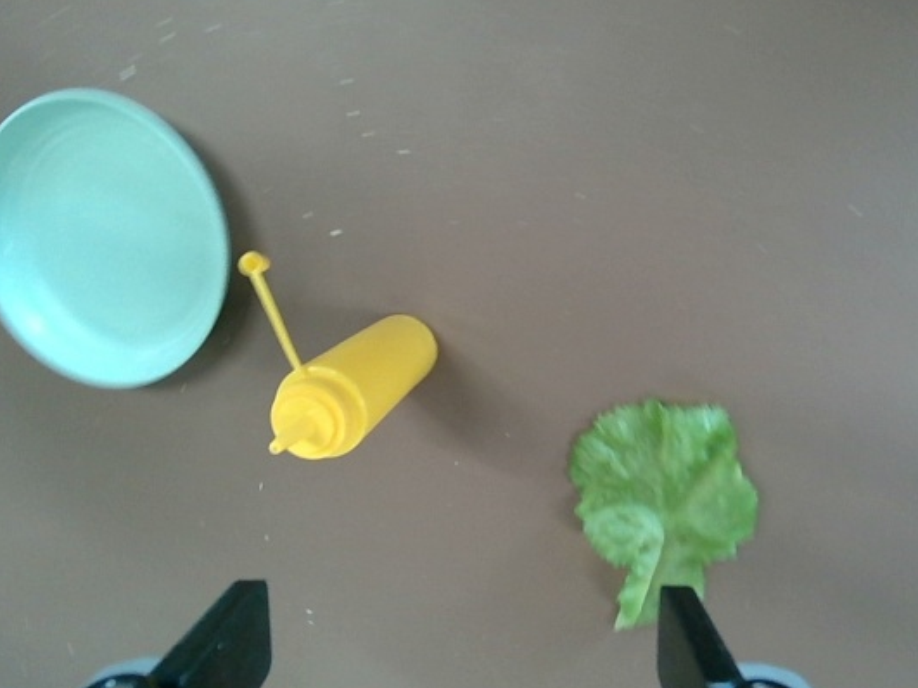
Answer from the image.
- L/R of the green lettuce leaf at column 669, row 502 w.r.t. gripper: Right
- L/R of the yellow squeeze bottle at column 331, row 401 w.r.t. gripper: Left
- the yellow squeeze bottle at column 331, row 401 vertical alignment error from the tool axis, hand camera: 0.9 inches up
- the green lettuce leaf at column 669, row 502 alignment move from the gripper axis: 4.5 inches right and 2.6 inches down
